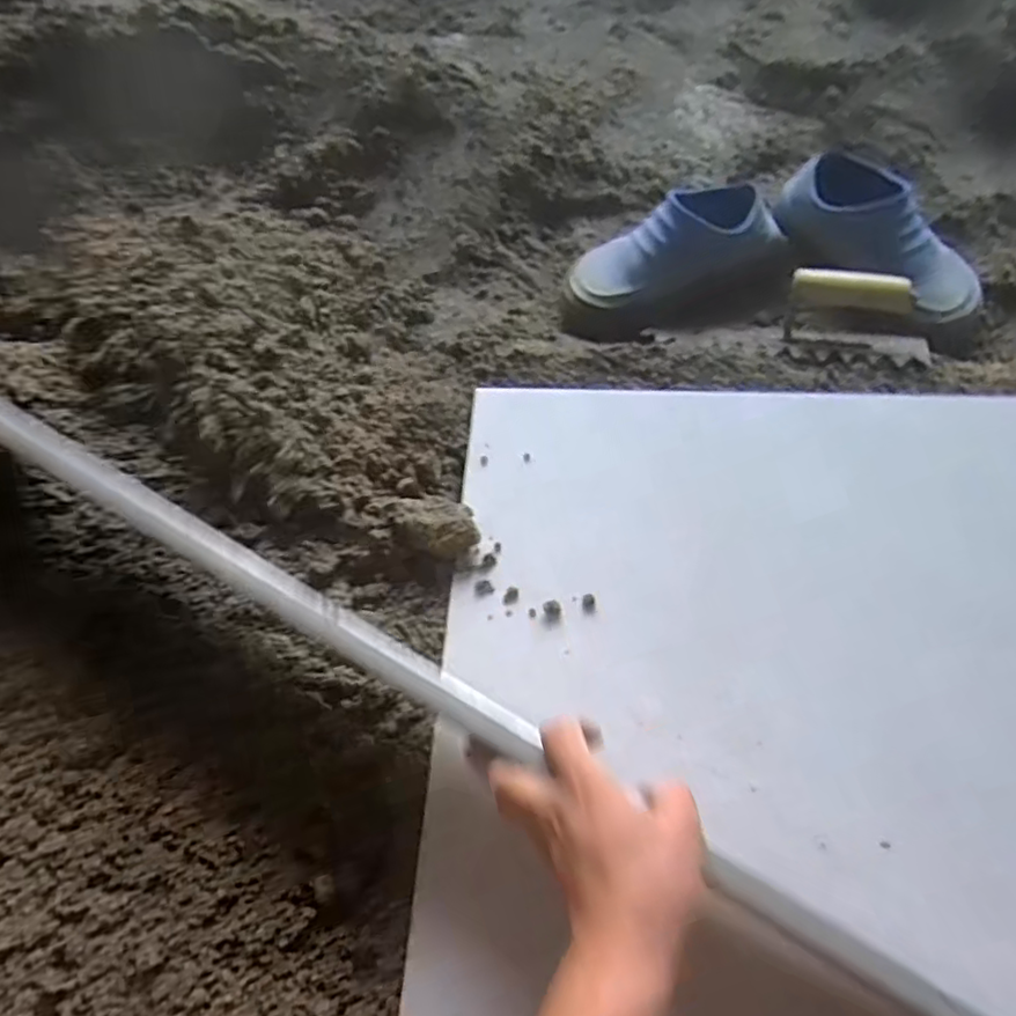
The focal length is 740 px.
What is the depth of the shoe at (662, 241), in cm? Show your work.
Edges: (566, 294), (769, 208)
Actual size across the line of sight ≈ 24.1 cm
Apparent size = sqrt((769 - 566)^2 + (294 - 208)^2) = 220 px
Depth = focal length * actual size / apparent size = 740 * 24.1 / 220 = 81.1 cm
